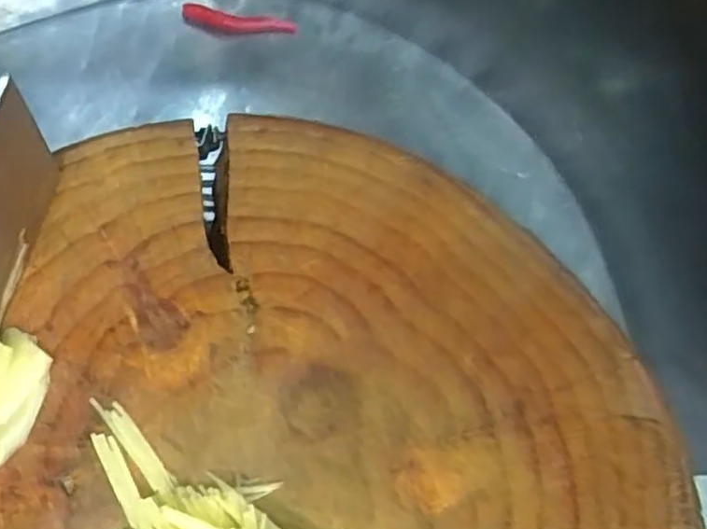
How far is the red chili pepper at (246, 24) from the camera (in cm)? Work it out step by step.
Edges: (181, 13), (294, 33)
Actual span: about 8.1 cm
Span in pixels = sqrt((294 - 181)^2 + (33 - 13)^2) = 115 px
Focal length: about 690 px
Depth = focal length * actual span / span in pixels = 690 * 8.1 / 115 = 48.6 cm
